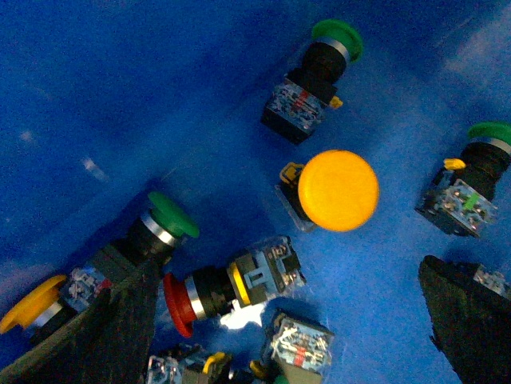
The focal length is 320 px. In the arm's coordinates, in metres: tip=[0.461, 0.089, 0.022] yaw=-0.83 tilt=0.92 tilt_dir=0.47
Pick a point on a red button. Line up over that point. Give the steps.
Red button: pixel (207, 294)
Going straight down, the gripper lands at: (216, 285)
Offset right in the image ≈ -0.005 m
Offset up in the image ≈ -0.005 m
Image right, in the arm's axes = (cos(yaw), sin(yaw)) = (cos(-0.83), sin(-0.83)) = (0.675, -0.738)
Image up, in the arm's axes = (-sin(yaw), cos(yaw)) = (0.738, 0.675)
Move = offset right * image right + offset up * image up = -0.005 * (0.675, -0.738) + (-0.005) * (0.738, 0.675) = (-0.007, 0.000) m
Target = tip + move = (0.461, 0.089) + (-0.007, 0.000) = (0.454, 0.089) m
Distance to move = sqrt((-0.007)^2 + 0.000^2) = 0.007 m
Already lined up (within 0.02 m)? 0.007 < 0.02, so yes
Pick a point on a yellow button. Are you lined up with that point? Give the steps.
Yellow button: pixel (338, 190)
Going straight down, the gripper lands at: (216, 285)
Offset right in the image ≈ 0.037 m
Offset up in the image ≈ 0.038 m
Image right, in the arm's axes = (cos(yaw), sin(yaw)) = (cos(-0.83), sin(-0.83)) = (0.675, -0.738)
Image up, in the arm's axes = (-sin(yaw), cos(yaw)) = (0.738, 0.675)
Move = offset right * image right + offset up * image up = 0.037 * (0.675, -0.738) + 0.038 * (0.738, 0.675) = (0.053, -0.002) m
Target = tip + move = (0.461, 0.089) + (0.053, -0.002) = (0.514, 0.087) m
Distance to move = sqrt(0.053^2 + (-0.002)^2) = 0.053 m
Lined up (within 0.02 m)? 0.053 >= 0.02, so no
